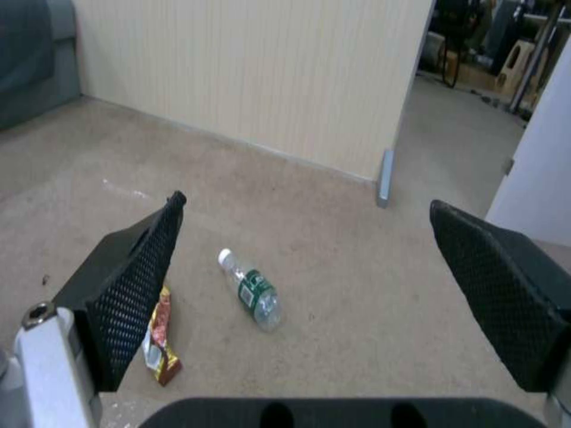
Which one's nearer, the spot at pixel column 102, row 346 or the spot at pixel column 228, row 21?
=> spot at pixel column 102, row 346
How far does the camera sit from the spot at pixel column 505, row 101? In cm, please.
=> 296.7
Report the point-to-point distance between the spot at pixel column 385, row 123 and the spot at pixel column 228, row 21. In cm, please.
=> 60.3
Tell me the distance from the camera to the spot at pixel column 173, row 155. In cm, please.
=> 98.4
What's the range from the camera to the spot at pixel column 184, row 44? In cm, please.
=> 104.5
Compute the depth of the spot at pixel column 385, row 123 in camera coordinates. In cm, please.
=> 103.6
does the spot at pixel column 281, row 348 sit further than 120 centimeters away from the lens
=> No.
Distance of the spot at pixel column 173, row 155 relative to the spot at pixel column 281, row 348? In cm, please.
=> 66.2
